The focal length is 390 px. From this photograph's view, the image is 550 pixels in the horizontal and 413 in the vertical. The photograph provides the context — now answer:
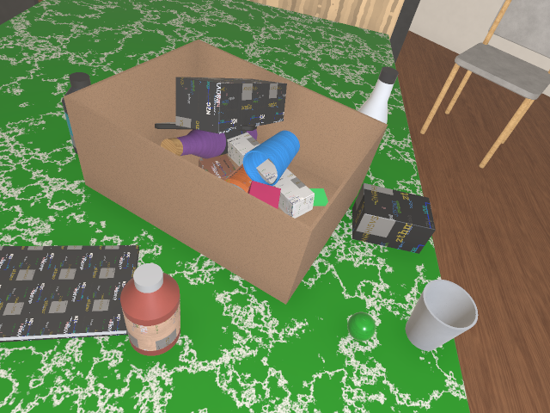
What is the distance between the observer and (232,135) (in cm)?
70.9

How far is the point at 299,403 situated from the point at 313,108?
0.481m

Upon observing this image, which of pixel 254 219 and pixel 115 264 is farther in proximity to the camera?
pixel 115 264

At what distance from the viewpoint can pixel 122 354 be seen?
49.2 cm

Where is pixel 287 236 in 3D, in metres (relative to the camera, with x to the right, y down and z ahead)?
(0.016, 0.037, 0.484)

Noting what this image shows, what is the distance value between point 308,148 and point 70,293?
47.3 centimetres

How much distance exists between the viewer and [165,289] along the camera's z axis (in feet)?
1.437

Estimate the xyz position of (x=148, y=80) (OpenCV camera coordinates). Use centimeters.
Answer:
(-21.9, -21.9, 68.2)

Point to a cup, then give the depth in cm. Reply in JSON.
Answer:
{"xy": [446, 309], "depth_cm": 56.1}

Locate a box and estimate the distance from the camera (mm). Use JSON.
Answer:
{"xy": [288, 183], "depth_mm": 616}

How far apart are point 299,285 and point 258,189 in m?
0.163

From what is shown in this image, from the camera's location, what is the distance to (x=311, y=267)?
631 mm

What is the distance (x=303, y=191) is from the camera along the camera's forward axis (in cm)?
60.4

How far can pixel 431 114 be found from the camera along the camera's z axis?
84.88 inches

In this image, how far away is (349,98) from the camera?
1.046m

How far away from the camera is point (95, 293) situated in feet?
1.734

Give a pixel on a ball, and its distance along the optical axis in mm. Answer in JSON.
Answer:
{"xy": [361, 326], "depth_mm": 529}

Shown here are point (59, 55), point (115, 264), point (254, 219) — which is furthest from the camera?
point (59, 55)

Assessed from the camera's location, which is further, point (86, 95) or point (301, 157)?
point (301, 157)

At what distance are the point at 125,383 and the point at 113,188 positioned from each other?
303 mm
